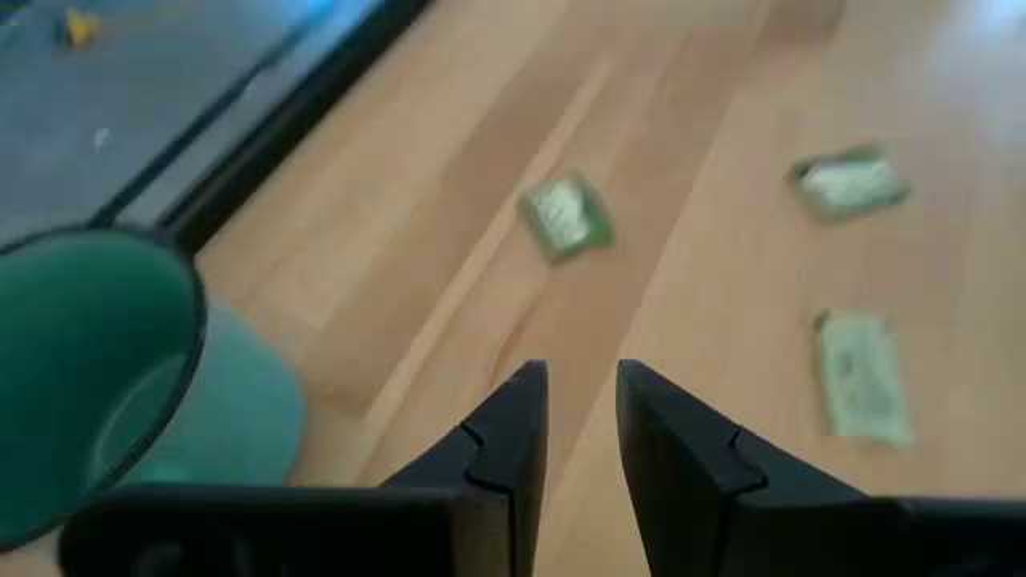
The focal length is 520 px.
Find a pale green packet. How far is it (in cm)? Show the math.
Position in the image: (863, 390)
Edges: (850, 314), (872, 438)
Span in the image = sqrt((872 - 850)^2 + (438 - 314)^2) = 126 px
Real span ≈ 6.0 cm
Depth = focal length * real span / span in the image = 520 * 6.0 / 126 = 24.8 cm
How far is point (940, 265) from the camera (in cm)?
26.0
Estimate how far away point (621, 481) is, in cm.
21.5
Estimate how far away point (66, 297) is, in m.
0.197
